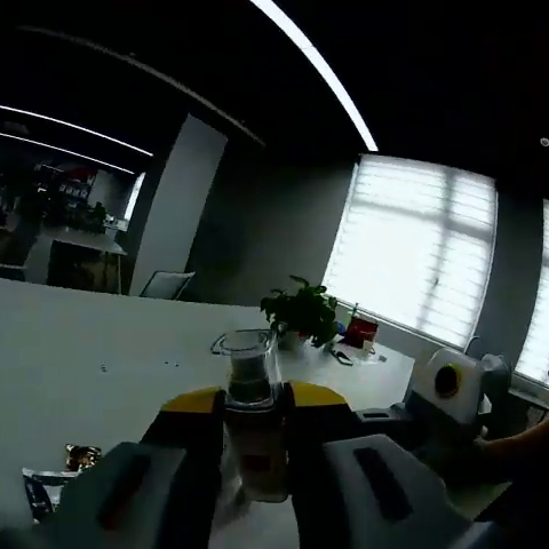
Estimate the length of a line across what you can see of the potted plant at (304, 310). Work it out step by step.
Real size ≈ 35.1 cm
Opposite edges: (264, 298), (334, 320)
Size in pixels = √((334 - 264)² + (320 - 298)²) = 73 px
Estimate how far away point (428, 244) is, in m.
1.964
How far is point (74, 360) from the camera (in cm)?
48.5
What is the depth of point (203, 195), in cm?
315.4
